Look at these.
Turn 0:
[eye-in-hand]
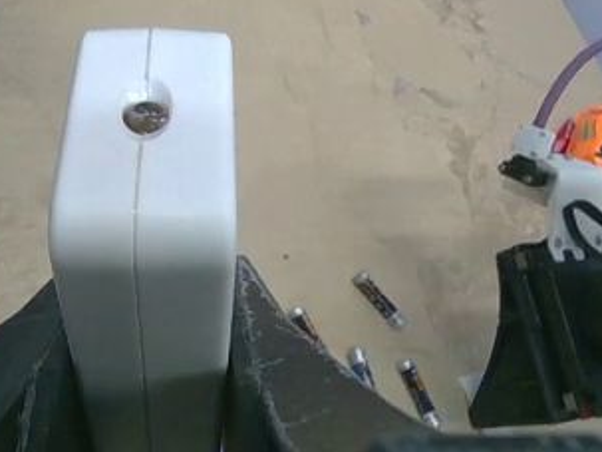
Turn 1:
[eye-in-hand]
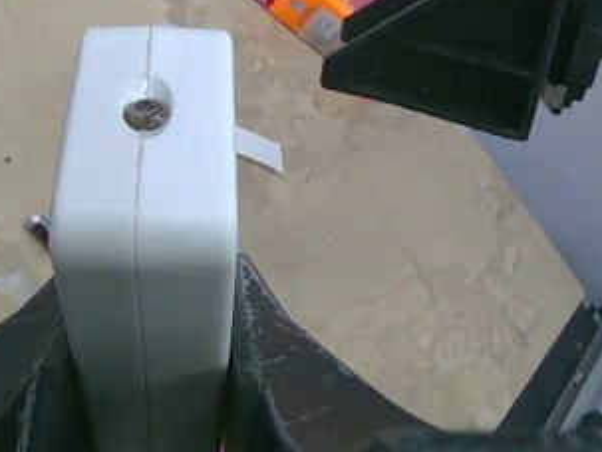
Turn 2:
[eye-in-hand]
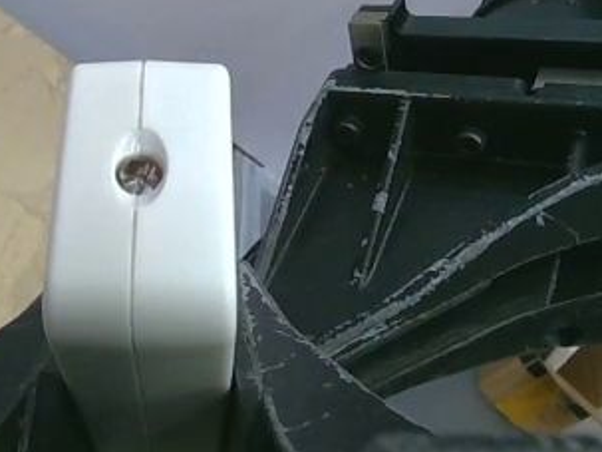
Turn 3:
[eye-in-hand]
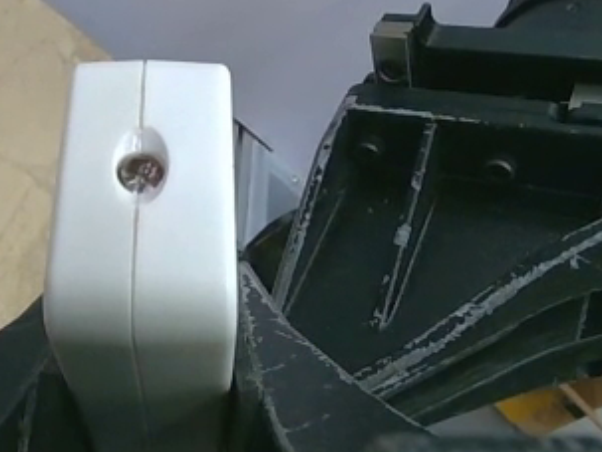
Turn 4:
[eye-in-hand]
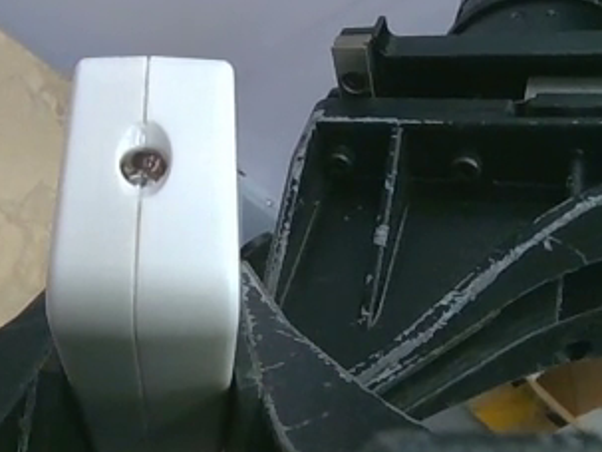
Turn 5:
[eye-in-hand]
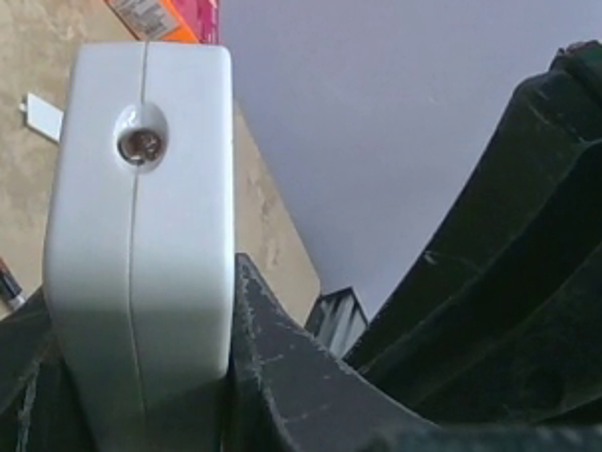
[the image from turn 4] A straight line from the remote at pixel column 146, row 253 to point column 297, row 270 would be 3.8 inches long.
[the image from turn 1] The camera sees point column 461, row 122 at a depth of 11.8 inches.
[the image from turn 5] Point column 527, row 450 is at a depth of 1.4 inches.
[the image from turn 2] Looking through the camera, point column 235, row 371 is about 3.6 inches away.
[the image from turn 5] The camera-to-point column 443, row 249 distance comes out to 7.1 inches.
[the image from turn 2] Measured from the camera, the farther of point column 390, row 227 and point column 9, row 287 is point column 9, row 287.
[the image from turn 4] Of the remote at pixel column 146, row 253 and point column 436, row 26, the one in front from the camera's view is the remote at pixel column 146, row 253.
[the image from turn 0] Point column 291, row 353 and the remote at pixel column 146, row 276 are 1.0 inches apart.
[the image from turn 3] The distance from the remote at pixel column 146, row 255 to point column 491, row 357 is 4.4 inches.
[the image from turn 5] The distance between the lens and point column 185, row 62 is 3.5 inches.
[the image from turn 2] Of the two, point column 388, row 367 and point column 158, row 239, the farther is point column 388, row 367.
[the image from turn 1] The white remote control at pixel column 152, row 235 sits 3.0 inches from the camera.
